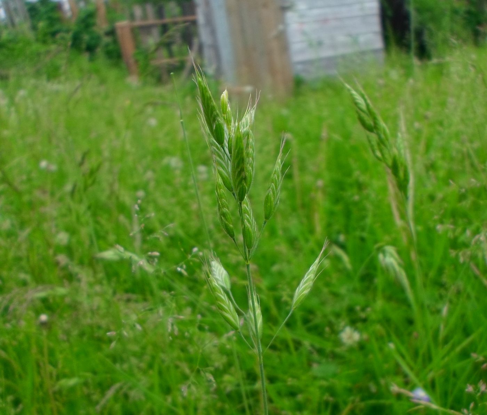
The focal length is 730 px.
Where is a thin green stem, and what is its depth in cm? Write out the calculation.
Pixel: (191, 163)
Edge pixels: (171, 74), (210, 249)
Size in the image = √((210 − 171)² + (249 − 74)²) = 179 px
True size ≈ 6.1 cm
Distance = focal length × true size ÷ size in the image = 730 × 6.1 ÷ 179 = 24.9 cm
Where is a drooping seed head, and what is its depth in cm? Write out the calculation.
Pixel: (273, 188)
Edge pixels: (266, 221), (283, 141)
Size in the image = √((283 − 266)² + (221 − 141)²) = 82 px
True size ≈ 2.3 cm
Distance = focal length × true size ÷ size in the image = 730 × 2.3 ÷ 82 = 20.5 cm
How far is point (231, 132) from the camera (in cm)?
19.7
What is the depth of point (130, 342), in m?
0.305
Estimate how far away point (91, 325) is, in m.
0.309
